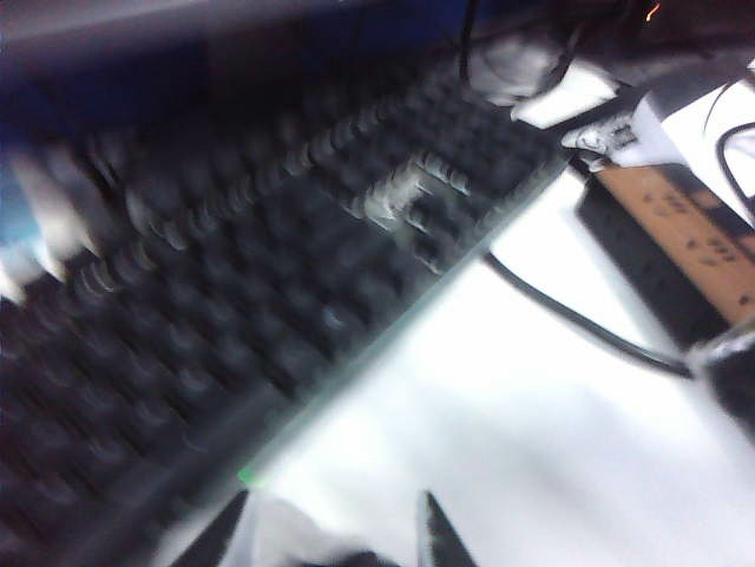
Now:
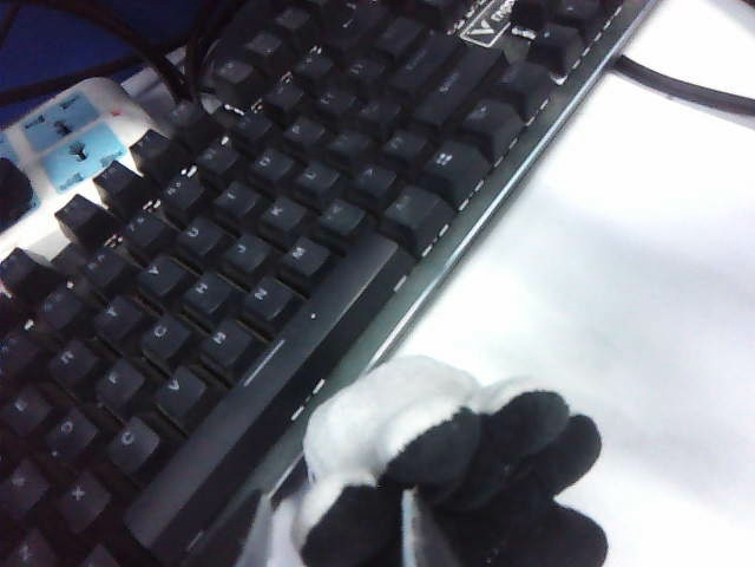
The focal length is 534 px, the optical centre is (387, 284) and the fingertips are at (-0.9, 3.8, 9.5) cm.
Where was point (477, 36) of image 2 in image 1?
[380, 218]
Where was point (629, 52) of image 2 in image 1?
[494, 250]
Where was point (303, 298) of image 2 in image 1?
[181, 419]
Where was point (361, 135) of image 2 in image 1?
[265, 282]
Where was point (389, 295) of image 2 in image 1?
[258, 426]
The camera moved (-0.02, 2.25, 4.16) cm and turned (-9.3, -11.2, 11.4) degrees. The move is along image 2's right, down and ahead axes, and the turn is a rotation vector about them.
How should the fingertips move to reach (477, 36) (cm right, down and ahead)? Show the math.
In image 1: (380, 218)
Lens distortion: small
Corrected for the turn = (380, 218) rotated by (9.3, 11.2, -11.4) degrees = (464, 118)
Parallax in y = 118 - 36 = 82 px
Pixels from centre = 118 - 284 = -166 px
Depth = (focal length · move down - pixels from centre · move ahead) / parallax = (534 · 2.25 - (-166) · 4.16) / 82 = (1201.5 - (-690.56)) / 82 = 1892.06 / 82 = 23.1 cm
Right of the camera = (x - centre x) · depth / focal length = (477 - 387) · 23.1 / 534 = 3.9 cm
Down from the camera = (y - centre y) · depth / focal length = (36 - 284) · 23.1 / 534 = -10.7 cm
Offset = (right, down, depth) - fingertips = (3.9, -10.7, 23.1) - (-0.9, 3.8, 9.5) = (4.8, -14.5, 13.6) cm
Between the fingers? no
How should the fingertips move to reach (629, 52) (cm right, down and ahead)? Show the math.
In image 1: (494, 250)
Lens distortion: small
Corrected for the turn = (494, 250) rotated by (9.3, 11.2, -11.4) degrees = (594, 123)
Parallax in y = 123 - 52 = 71 px
Pixels from centre = 123 - 284 = -161 px
Depth = (focal length · move down - pixels from centre · move ahead) / parallax = (534 · 2.25 - (-161) · 4.16) / 71 = (1201.5 - (-669.76)) / 71 = 1871.26 / 71 = 26.4 cm
Right of the camera ≈ 11.8 cm
Down from the camera ≈ -11.3 cm
Offset = (right, down, depth) - fingertips = (11.8, -11.3, 26.4) - (-0.9, 3.8, 9.5) = (12.7, -15.1, 16.9) cm
Between the fingers? no
